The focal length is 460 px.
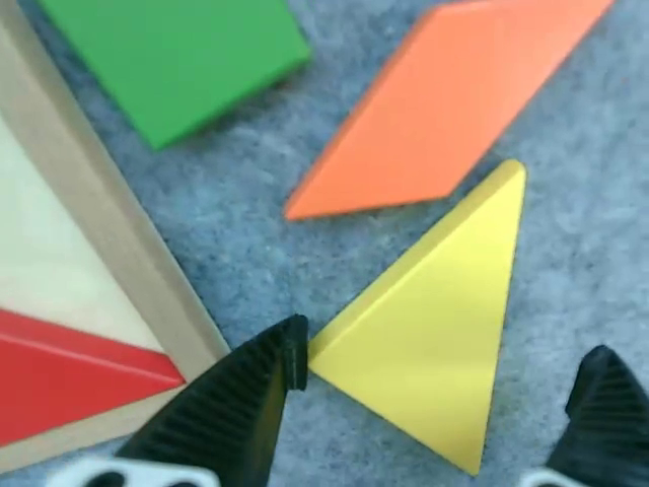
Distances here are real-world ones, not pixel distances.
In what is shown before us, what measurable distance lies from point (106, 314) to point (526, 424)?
0.123 m

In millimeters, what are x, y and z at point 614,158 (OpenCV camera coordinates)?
(62, -19, 102)

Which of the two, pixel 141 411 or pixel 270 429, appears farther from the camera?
pixel 141 411

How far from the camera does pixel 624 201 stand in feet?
0.351

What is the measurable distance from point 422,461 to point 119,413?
3.57 inches

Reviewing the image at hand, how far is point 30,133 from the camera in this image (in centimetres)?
8.3

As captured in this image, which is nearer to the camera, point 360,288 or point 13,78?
point 13,78

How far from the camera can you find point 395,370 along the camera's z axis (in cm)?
11.5

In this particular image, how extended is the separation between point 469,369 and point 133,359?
83mm

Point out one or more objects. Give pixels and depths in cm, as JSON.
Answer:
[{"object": "yellow triangle", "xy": [430, 330], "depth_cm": 11.0}, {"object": "orange parallelogram", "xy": [451, 102], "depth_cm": 8.4}]

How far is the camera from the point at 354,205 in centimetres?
9.2

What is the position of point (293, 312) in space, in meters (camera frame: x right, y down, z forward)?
(-0.011, 0.017, 0.115)

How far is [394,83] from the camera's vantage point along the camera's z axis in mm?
82

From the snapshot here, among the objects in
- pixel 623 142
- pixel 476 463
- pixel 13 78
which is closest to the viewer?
pixel 13 78

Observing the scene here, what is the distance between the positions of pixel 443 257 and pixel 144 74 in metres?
0.069

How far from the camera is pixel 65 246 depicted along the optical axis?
0.099 meters

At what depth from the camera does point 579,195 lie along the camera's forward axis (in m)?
0.105

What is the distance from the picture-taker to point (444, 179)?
0.298 ft
